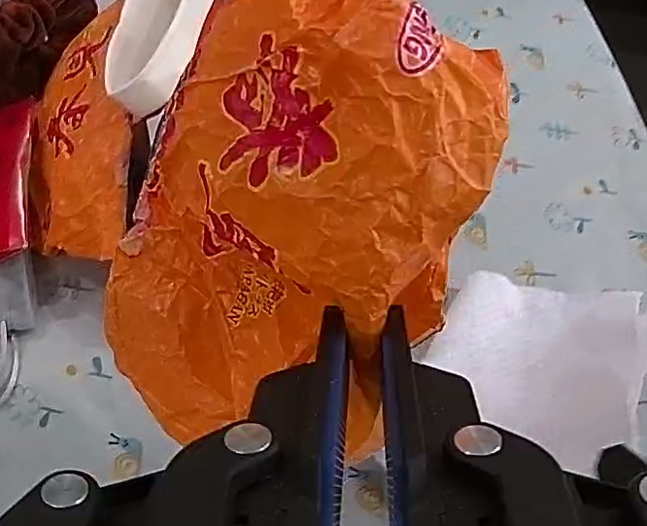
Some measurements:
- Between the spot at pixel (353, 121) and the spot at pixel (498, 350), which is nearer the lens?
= spot at pixel (353, 121)
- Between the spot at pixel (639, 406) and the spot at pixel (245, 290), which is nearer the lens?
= spot at pixel (245, 290)
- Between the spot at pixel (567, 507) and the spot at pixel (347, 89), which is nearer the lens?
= spot at pixel (567, 507)
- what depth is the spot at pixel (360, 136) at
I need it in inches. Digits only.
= 4.1
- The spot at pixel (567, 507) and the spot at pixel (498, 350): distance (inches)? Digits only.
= 7.4
